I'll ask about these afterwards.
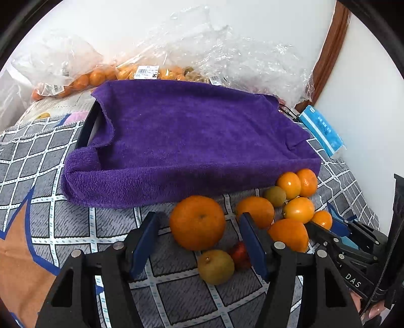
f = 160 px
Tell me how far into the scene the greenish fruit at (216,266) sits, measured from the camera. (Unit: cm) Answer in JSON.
{"estimate_cm": 8.9}
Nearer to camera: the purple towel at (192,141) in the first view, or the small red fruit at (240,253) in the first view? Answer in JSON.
{"estimate": "small red fruit"}
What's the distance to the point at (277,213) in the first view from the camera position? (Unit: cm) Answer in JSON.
{"estimate_cm": 15.4}
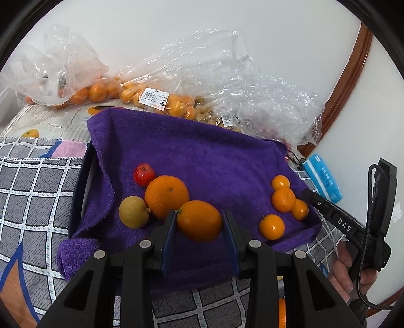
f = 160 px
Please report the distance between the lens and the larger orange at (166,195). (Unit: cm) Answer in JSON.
{"estimate_cm": 12.8}
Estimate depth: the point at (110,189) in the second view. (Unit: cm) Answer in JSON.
{"estimate_cm": 12.2}
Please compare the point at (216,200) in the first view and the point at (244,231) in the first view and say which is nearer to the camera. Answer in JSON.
{"estimate": "point at (244,231) in the first view"}
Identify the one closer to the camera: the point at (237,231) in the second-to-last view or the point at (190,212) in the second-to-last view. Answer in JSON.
{"estimate": "point at (190,212) in the second-to-last view"}
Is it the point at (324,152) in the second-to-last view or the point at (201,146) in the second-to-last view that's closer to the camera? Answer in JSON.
{"estimate": "point at (201,146) in the second-to-last view"}
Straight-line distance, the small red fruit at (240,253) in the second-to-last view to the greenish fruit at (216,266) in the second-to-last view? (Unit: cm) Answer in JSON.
{"estimate_cm": 2.3}
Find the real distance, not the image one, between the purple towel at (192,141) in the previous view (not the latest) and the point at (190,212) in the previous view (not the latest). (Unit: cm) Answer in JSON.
{"estimate_cm": 10.8}
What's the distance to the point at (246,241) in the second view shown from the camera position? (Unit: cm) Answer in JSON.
{"estimate_cm": 7.9}
